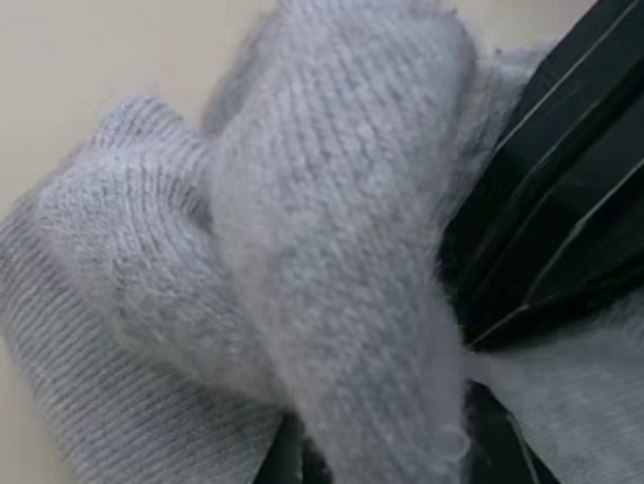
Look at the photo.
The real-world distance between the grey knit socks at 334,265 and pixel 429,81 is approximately 2.1 centimeters.
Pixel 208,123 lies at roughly 10.6 centimeters from the camera.
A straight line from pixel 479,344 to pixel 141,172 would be 4.6 centimeters long.
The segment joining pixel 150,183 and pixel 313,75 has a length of 2.3 centimeters.
